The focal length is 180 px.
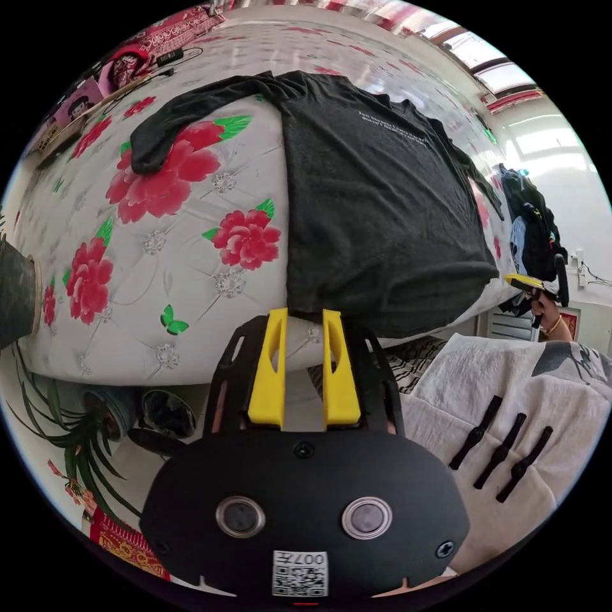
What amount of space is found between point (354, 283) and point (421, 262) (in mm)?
157

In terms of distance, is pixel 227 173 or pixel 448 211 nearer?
pixel 227 173

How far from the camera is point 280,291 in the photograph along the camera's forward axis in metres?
0.221

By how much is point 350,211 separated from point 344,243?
0.187 feet

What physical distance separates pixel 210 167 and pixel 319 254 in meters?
0.208

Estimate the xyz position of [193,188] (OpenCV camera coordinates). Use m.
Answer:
(-0.159, -0.168, 0.183)

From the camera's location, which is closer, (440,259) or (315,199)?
(315,199)

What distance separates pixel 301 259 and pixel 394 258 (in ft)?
0.507

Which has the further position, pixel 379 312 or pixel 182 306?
pixel 379 312

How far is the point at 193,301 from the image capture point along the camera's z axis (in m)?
0.192

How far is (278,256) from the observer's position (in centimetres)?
22.0

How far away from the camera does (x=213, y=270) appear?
0.198 metres

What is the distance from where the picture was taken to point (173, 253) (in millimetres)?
184

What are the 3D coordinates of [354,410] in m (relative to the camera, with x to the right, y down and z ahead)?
(0.018, 0.040, 0.062)

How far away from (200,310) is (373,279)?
0.237 meters

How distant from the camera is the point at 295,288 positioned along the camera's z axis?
0.218 metres

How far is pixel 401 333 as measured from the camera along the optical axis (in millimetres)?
286

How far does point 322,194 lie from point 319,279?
128 mm

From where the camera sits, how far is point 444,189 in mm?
309

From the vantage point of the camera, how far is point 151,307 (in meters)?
0.177

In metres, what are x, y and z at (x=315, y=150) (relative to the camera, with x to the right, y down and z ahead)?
(0.012, -0.257, 0.220)
